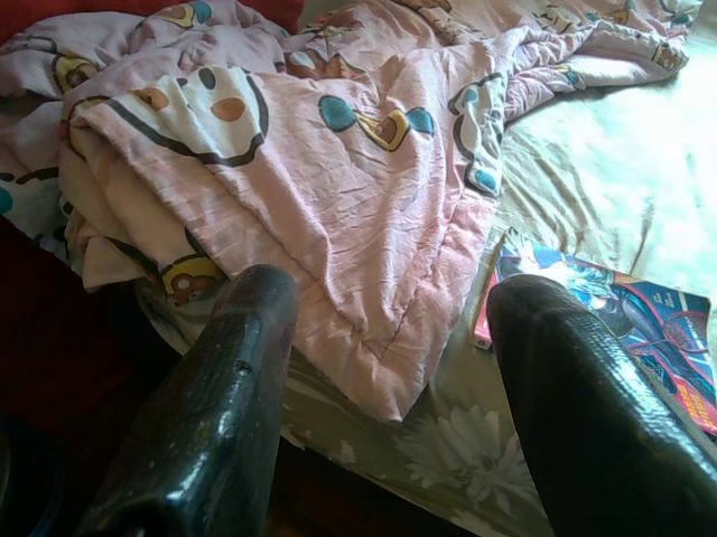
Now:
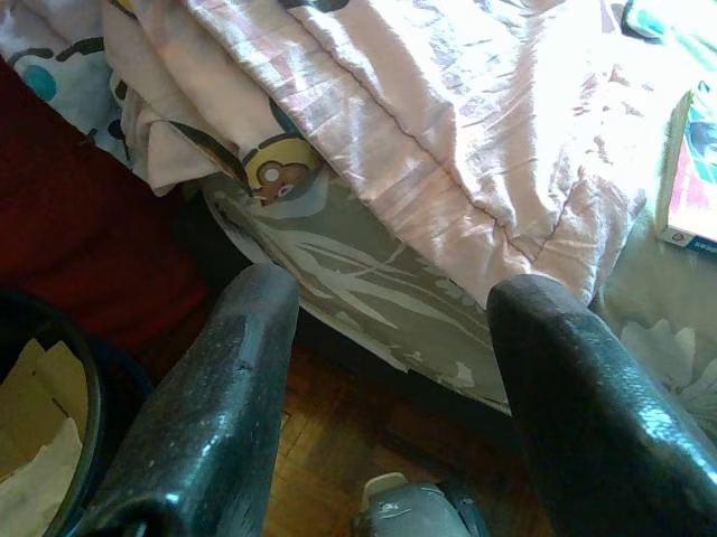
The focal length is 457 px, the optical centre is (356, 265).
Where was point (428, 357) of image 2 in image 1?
[317, 435]
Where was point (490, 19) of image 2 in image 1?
[363, 173]
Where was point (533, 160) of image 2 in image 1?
[382, 282]
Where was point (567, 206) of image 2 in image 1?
[405, 317]
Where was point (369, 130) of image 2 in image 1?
[261, 253]
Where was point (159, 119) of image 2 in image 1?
[97, 234]
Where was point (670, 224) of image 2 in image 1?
[476, 333]
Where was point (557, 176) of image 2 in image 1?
[399, 294]
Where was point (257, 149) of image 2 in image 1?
[172, 265]
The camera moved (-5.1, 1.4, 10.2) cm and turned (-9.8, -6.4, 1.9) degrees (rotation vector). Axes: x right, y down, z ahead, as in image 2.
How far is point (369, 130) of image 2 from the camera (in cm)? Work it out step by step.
Same point in image 1: (261, 253)
Lens distortion: small
Without the rotation = (261, 253) rotated by (9.8, 6.4, -1.9) degrees = (310, 177)
Shift in x = 310 - 369 = -59 px
Pixels from centre = 310 - 356 = -46 px
Depth = (focal length × move right - pixels from centre × move ahead) / shift = (457 × (-5.1) - (-46) × 10.2) / (-59) = (-2330.7 - (-469.2)) / (-59) = -1861.5 / (-59) = 31.6 cm
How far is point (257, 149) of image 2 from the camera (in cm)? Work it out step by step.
Same point in image 1: (172, 265)
Lens distortion: small
Without the rotation = (172, 265) rotated by (9.8, 6.4, -1.9) degrees = (226, 193)
Shift in y = 193 - 149 = 44 px
Pixels from centre = 193 - 265 = -72 px
Depth = (focal length × move down - pixels from centre × move ahead) / shift = (457 × 1.4 - (-72) × 10.2) / 44 = (639.8 - (-734.4)) / 44 = 1374.2 / 44 = 31.2 cm
